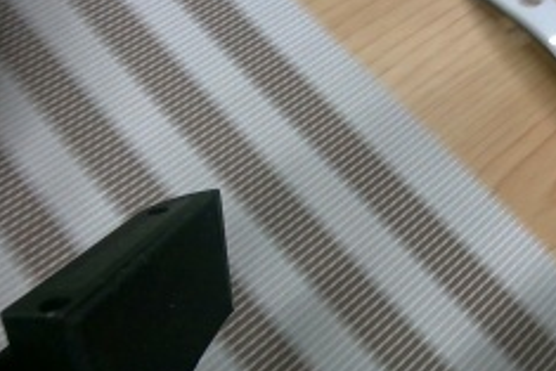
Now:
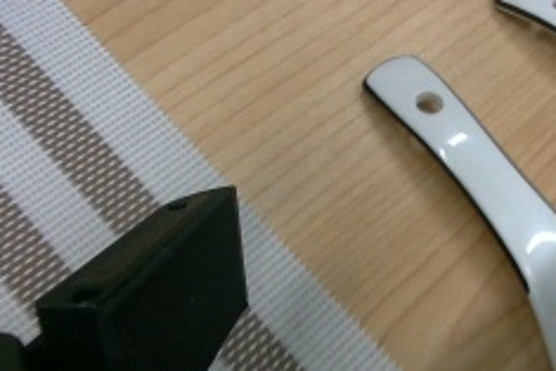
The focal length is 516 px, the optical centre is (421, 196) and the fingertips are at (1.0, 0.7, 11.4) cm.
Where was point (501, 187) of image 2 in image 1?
out of view
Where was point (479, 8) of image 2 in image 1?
out of view
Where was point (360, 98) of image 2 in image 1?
[466, 1]
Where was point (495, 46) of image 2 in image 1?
out of view
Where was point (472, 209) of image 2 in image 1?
out of view
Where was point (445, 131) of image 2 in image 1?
[548, 21]
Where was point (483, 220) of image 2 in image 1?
out of view
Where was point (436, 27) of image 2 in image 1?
out of view
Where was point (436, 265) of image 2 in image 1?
[537, 135]
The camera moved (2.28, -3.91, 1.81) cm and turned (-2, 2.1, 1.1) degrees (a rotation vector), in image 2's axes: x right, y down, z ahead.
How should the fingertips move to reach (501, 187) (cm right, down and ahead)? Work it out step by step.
Match in image 1: out of view, so can't triangulate
Estimated depth ≈ 12.0 cm
Right of the camera = (x − centre x) × depth / focal length = (501 − 421) × 12.0 / 516 = 1.9 cm
Down from the camera = (y − centre y) × depth / focal length = (187 − 196) × 12.0 / 516 = -0.2 cm
From the fingertips = (right, down, depth) − fingertips = (1.9, -0.2, 12.0) − (1.0, 0.7, 11.4) = (0.9, -0.9, 0.6) cm
Is that point where the fingertips would close? maybe
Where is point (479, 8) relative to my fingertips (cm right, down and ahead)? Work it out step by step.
Match in image 1: out of view, so can't triangulate
Estimated depth ≈ 15.2 cm
Right of the camera = (x − centre x) × depth / focal length = (479 − 421) × 15.2 / 516 = 1.7 cm
Down from the camera = (y − centre y) × depth / focal length = (8 − 196) × 15.2 / 516 = -5.5 cm
From the fingertips = (right, down, depth) − fingertips = (1.7, -5.5, 15.2) − (1.0, 0.7, 11.4) = (0.7, -6.2, 3.8) cm
Is that point where the fingertips would close? no
